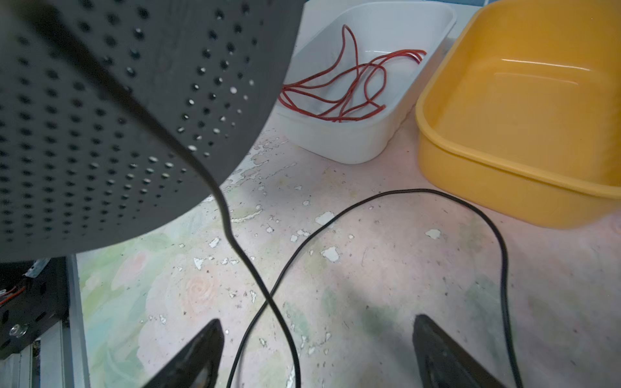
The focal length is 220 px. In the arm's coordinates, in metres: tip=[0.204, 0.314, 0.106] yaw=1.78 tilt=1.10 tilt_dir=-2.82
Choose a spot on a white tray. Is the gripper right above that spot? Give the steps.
White tray: pixel (391, 26)
Going straight down, the gripper lands at: (339, 346)
Offset right in the image ≈ 0.111 m
Offset up in the image ≈ 0.378 m
Image right, in the arm's axes = (cos(yaw), sin(yaw)) = (cos(1.78), sin(1.78)) = (-0.208, 0.978)
Image up, in the arm's axes = (-sin(yaw), cos(yaw)) = (-0.978, -0.208)
Move = offset right · image right + offset up · image up = 0.111 · (-0.208, 0.978) + 0.378 · (-0.978, -0.208) = (-0.393, 0.030) m
Goal = tip + move = (0.204, 0.314) + (-0.393, 0.030) = (-0.189, 0.344) m
Distance to move = √((-0.393)² + 0.030²) = 0.394 m
Lined up (within 0.02 m)? 0.394 ≥ 0.02, so no
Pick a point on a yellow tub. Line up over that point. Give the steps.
Yellow tub: pixel (518, 112)
Going straight down, the gripper lands at: (339, 346)
Offset right in the image ≈ 0.216 m
Offset up in the image ≈ 0.206 m
Image right, in the arm's axes = (cos(yaw), sin(yaw)) = (cos(1.78), sin(1.78)) = (-0.208, 0.978)
Image up, in the arm's axes = (-sin(yaw), cos(yaw)) = (-0.978, -0.208)
Move = offset right · image right + offset up · image up = 0.216 · (-0.208, 0.978) + 0.206 · (-0.978, -0.208) = (-0.246, 0.168) m
Goal = tip + move = (0.204, 0.314) + (-0.246, 0.168) = (-0.042, 0.482) m
Distance to move = √((-0.246)² + 0.168²) = 0.298 m
Lined up before the move (within 0.02 m)? 0.298 ≥ 0.02, so no
